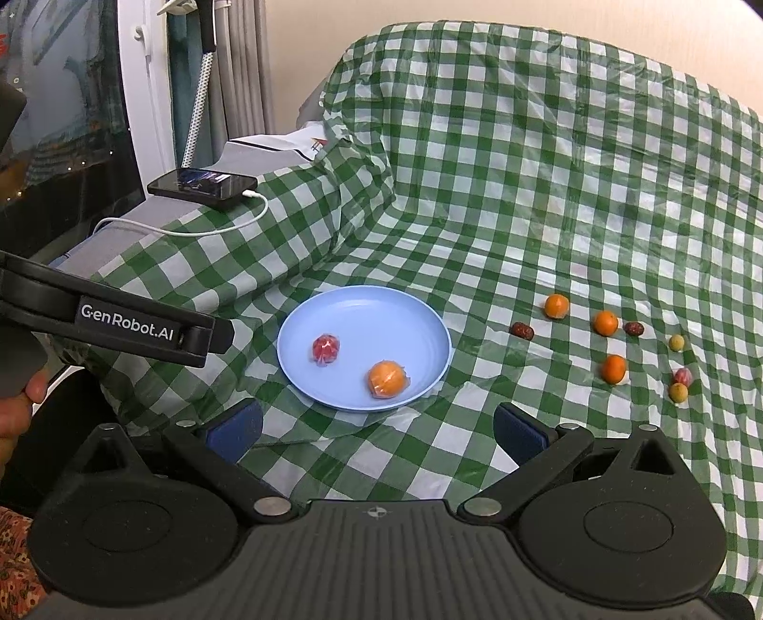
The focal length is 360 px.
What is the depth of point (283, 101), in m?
0.948
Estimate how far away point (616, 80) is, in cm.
43.9
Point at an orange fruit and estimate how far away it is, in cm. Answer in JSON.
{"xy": [613, 369], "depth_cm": 36.9}
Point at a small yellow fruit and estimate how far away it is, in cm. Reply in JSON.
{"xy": [679, 392], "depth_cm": 33.9}
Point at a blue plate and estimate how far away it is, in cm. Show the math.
Pixel: (377, 324)
Edge pixels: (277, 349), (451, 349)
Span in the image = 451 - 277 = 174 px
Real span ≈ 19.8 cm
Distance from the camera = focal length × real span / span in the image = 360 × 19.8 / 174 = 41.0 cm
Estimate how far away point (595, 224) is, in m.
0.557
